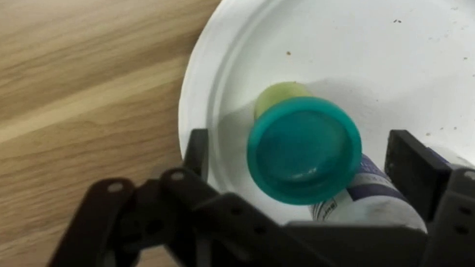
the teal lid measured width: 2 inches
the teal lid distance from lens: 6 inches
